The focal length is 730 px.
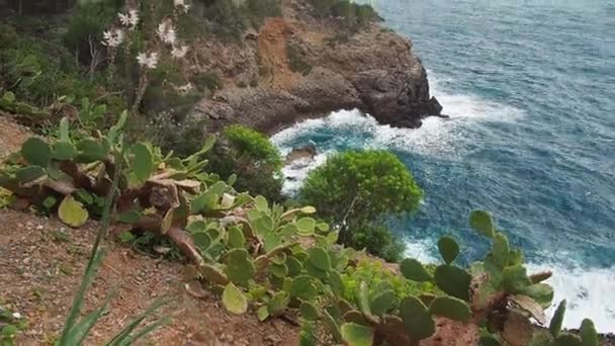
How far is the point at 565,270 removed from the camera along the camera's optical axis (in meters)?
20.2

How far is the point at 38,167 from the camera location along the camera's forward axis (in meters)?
5.39

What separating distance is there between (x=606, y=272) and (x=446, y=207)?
524 centimetres

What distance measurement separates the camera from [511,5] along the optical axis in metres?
50.7

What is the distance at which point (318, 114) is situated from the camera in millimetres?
30688

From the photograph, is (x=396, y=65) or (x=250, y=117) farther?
(x=396, y=65)

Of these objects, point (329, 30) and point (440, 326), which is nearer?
point (440, 326)

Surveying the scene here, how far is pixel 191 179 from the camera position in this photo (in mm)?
6453

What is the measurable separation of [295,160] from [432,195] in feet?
16.5

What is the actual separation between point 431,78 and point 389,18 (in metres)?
9.54

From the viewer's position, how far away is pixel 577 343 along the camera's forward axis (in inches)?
167

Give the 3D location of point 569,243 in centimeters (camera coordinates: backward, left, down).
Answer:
(-2164, -776, 208)

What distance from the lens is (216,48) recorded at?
2928 centimetres

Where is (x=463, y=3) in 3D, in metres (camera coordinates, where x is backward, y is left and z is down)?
(-50.38, -10.76, -11.66)

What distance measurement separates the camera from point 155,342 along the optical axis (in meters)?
4.39

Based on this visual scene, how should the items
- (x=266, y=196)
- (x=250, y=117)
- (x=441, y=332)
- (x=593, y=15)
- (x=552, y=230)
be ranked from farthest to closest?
(x=593, y=15) > (x=250, y=117) > (x=552, y=230) > (x=266, y=196) > (x=441, y=332)

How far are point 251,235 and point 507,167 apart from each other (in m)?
22.3

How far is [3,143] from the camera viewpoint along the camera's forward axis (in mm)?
7133

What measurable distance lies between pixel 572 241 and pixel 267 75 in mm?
14404

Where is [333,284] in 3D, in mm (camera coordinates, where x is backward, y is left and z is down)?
(-5328, -188, 814)

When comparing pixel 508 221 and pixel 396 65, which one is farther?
pixel 396 65

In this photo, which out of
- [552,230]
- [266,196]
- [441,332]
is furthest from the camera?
[552,230]

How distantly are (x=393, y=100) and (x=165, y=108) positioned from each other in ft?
42.2
